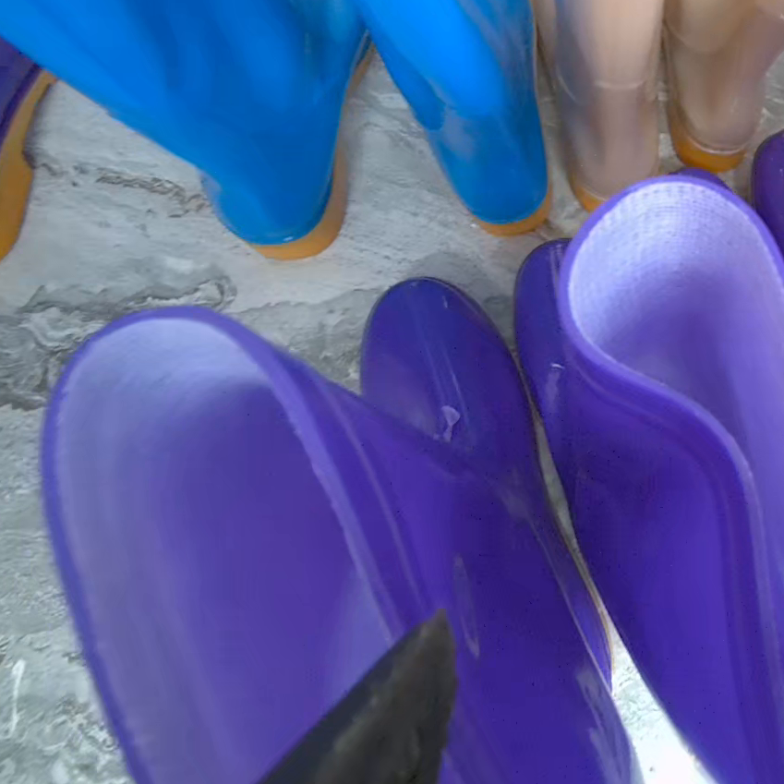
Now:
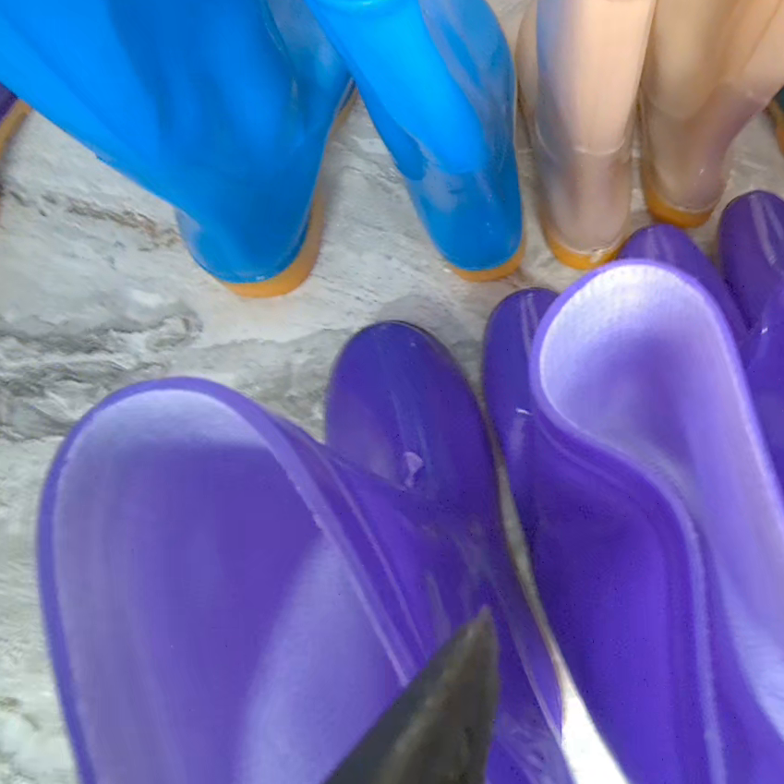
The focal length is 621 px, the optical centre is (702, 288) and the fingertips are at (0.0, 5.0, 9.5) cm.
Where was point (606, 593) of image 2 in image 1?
[652, 543]
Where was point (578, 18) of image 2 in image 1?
out of view
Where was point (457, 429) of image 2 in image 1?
[494, 386]
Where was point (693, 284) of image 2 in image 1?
[736, 202]
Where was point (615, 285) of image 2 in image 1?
[648, 208]
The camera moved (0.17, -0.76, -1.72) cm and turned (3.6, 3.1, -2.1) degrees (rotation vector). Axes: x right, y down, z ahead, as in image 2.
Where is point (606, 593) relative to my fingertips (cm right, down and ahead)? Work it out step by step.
In image 1: (652, 543)
Lens distortion: small
With the camera's turn undone = (652, 543) rotated by (-3.6, -3.1, 2.1) degrees = (606, 589)
Disparity in y = 589 - 593 = -4 px, too small to triangulate
Depth ~ 16.2 cm
Right of the camera ~ -2.5 cm
Down from the camera ~ 7.4 cm
From the fingertips = (right, down, depth) - fingertips = (-2.5, 7.4, 16.2) - (0.0, 5.0, 9.5) = (-2.5, 2.4, 6.7) cm
Between the fingers? no
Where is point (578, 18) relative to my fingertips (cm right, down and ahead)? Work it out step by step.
In image 1: out of view, so can't triangulate
Depth ~ 22.6 cm
Right of the camera ~ -4.5 cm
Down from the camera ~ -9.2 cm
From the fingertips = (right, down, depth) - fingertips = (-4.5, -9.2, 22.6) - (0.0, 5.0, 9.5) = (-4.5, -14.2, 13.1) cm
Between the fingers? no
